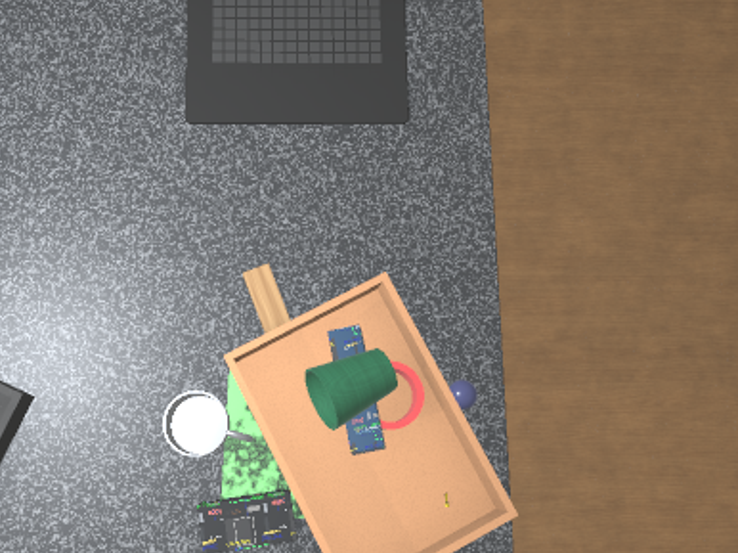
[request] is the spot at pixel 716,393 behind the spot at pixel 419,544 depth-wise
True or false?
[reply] True
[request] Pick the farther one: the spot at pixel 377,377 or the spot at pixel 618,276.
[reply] The spot at pixel 618,276
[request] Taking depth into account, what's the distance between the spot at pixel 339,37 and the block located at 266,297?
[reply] 0.43 meters
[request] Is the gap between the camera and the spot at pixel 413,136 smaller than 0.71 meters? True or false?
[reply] False
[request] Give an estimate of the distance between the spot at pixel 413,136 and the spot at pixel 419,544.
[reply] 0.61 meters
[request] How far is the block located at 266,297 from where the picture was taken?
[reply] 1.45 meters
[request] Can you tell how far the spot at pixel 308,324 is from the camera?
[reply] 1.46 meters
